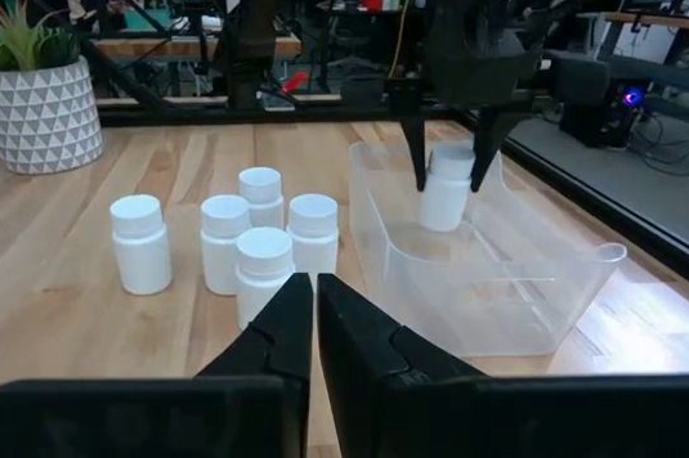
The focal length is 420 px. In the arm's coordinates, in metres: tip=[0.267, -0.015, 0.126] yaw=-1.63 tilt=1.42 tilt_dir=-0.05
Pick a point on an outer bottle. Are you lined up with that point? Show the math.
Outer bottle: pixel (139, 228)
Going straight down, the gripper lands: below the picture
Offset right in the picture ≈ -0.117 m
Offset up in the picture ≈ 0.174 m
Picture right, in the arm's axes = (cos(yaw), sin(yaw)) = (cos(-1.63), sin(-1.63)) = (-0.059, -0.998)
Picture up, in the arm's axes = (-sin(yaw), cos(yaw)) = (0.998, -0.059)
Move = offset right * picture right + offset up * picture up = -0.117 * (-0.059, -0.998) + 0.174 * (0.998, -0.059) = (0.181, 0.107) m
Target = tip + move = (0.267, -0.015) + (0.181, 0.107) = (0.448, 0.092) m
Length of the move = sqrt(0.181^2 + 0.107^2) = 0.210 m
Lined up (within 0.02 m)? 0.210 >= 0.02, so no
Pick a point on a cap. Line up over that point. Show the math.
Cap: pixel (314, 207)
Going straight down, the gripper lands: below the picture
Offset right in the picture ≈ 0.009 m
Offset up in the picture ≈ 0.187 m
Picture right, in the arm's axes = (cos(yaw), sin(yaw)) = (cos(-1.63), sin(-1.63)) = (-0.059, -0.998)
Picture up, in the arm's axes = (-sin(yaw), cos(yaw)) = (0.998, -0.059)
Move = offset right * picture right + offset up * picture up = 0.009 * (-0.059, -0.998) + 0.187 * (0.998, -0.059) = (0.186, -0.020) m
Target = tip + move = (0.267, -0.015) + (0.186, -0.020) = (0.453, -0.035) m
Length of the move = sqrt(0.186^2 + (-0.020)^2) = 0.187 m
Lined up already (within 0.02 m)? 0.187 >= 0.02, so no
